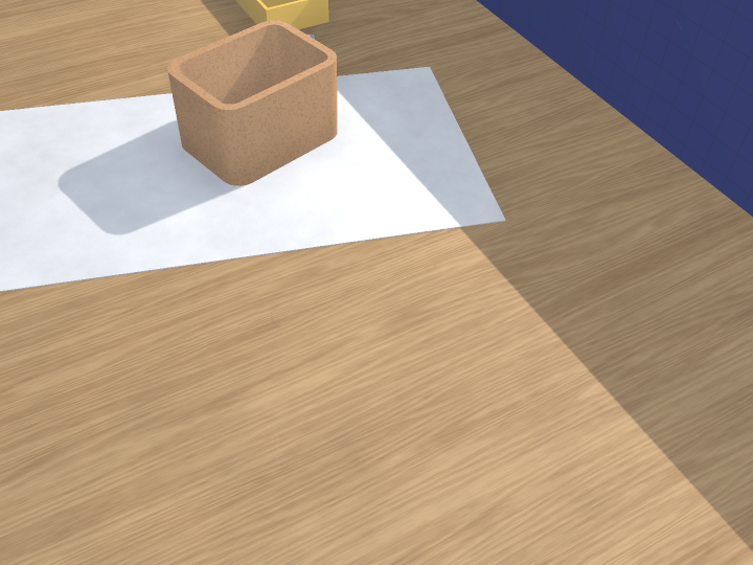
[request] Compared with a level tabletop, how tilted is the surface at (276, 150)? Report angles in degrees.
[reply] 90°
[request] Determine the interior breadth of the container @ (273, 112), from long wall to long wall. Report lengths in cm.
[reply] 7.8 centimetres
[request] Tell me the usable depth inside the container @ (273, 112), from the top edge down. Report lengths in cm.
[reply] 7.0 centimetres
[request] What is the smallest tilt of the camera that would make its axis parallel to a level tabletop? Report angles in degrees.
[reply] 47°
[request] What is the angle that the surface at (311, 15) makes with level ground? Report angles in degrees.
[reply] 90°
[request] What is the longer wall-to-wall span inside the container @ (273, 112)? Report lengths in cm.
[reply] 10.9 centimetres
